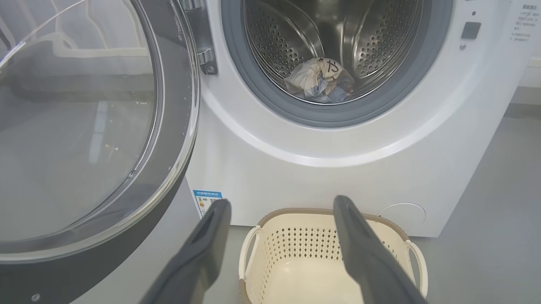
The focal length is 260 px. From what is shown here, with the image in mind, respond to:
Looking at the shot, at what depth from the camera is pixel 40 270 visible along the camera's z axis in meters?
0.241

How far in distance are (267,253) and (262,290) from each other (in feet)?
0.214

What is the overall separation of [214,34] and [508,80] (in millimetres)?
442

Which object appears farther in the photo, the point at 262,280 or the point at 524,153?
the point at 524,153

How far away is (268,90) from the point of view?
441mm

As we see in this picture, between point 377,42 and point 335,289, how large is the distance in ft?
2.022

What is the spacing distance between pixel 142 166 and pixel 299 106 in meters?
0.267

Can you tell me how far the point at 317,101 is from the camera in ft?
1.786

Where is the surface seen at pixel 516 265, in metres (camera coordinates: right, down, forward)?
(0.531, 0.246, 0.500)

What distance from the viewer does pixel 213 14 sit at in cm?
37.9

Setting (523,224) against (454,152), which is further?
(523,224)

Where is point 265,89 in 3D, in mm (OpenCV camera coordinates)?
(-8, -105, 440)

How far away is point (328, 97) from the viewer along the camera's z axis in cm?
57.8

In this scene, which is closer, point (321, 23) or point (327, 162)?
point (327, 162)

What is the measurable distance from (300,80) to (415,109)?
0.805 feet

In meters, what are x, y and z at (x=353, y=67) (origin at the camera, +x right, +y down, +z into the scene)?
(0.233, -0.237, 0.718)

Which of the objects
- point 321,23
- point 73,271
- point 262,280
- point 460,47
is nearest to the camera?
point 73,271

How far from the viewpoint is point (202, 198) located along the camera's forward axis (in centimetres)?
58.7

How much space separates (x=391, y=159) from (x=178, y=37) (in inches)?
15.22

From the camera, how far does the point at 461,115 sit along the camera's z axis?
389 millimetres

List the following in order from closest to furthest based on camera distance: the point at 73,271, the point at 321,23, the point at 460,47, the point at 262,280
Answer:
the point at 73,271 < the point at 460,47 < the point at 262,280 < the point at 321,23

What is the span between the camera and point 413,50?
385 millimetres

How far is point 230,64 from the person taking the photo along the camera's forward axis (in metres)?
0.421
